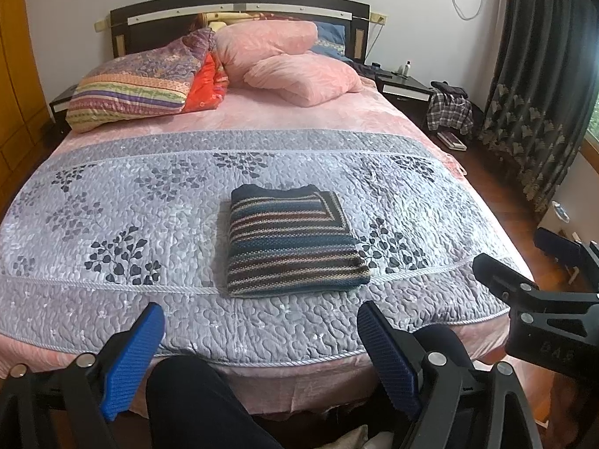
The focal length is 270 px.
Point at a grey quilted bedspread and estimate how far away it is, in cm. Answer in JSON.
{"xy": [129, 204], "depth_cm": 63.2}
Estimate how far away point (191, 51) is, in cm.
87.5
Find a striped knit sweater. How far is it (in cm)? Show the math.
Position in the image: (291, 241)
Opposite edges: (227, 240), (357, 240)
Size in pixels = 357 - 227 = 130 px
Actual size ≈ 26.0 cm
Depth = focal length · actual size / size in pixels = 270 · 26.0 / 130 = 54.0 cm
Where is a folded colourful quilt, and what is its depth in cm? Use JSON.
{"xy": [138, 85], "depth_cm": 76.7}
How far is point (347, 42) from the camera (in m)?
1.539
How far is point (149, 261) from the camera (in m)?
0.513
